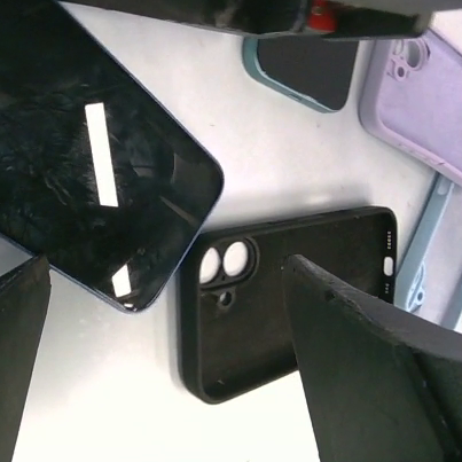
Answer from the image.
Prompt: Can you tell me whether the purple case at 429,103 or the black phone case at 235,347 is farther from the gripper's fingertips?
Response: The purple case

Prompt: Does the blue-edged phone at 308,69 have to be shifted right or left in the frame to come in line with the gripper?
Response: Left

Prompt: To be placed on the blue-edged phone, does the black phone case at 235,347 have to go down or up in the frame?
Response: Up

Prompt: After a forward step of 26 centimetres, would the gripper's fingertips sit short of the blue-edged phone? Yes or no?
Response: No

